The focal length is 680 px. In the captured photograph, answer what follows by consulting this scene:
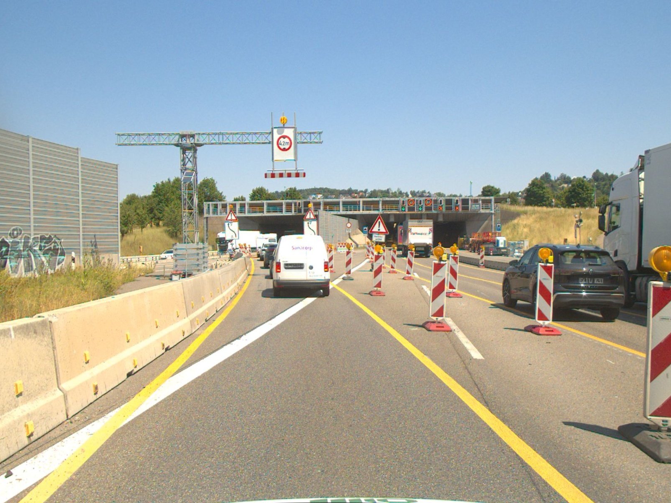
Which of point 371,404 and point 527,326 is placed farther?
point 527,326

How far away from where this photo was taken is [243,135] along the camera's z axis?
110 feet

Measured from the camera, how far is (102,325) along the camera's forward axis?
7.23m

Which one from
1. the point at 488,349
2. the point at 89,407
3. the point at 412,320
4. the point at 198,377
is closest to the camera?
the point at 89,407

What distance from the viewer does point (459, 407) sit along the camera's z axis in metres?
6.57

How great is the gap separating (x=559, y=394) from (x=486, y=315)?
8.55m

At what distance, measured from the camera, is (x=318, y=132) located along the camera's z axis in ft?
110

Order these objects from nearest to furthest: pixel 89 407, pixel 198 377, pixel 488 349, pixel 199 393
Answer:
pixel 89 407 → pixel 199 393 → pixel 198 377 → pixel 488 349

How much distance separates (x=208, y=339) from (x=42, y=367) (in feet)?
18.7

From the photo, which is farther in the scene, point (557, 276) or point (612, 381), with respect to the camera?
point (557, 276)

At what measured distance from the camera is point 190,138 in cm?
3328

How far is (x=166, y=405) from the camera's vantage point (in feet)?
21.8

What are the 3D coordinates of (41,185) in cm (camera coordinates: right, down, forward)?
(-1310, -281, 3004)

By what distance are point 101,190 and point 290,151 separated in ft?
33.9

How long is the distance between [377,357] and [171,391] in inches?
125

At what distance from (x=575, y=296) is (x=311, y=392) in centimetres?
825

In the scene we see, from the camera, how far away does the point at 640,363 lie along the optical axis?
9416 millimetres

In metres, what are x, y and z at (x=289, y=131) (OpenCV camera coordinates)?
(-2.23, -5.63, 33.29)

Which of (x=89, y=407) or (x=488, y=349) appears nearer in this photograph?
(x=89, y=407)

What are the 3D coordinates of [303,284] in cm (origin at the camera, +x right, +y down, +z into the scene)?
(-93, 93, 1990)

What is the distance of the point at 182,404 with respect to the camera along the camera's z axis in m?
6.60

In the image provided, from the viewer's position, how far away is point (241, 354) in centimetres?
967

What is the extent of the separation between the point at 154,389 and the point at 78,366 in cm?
119
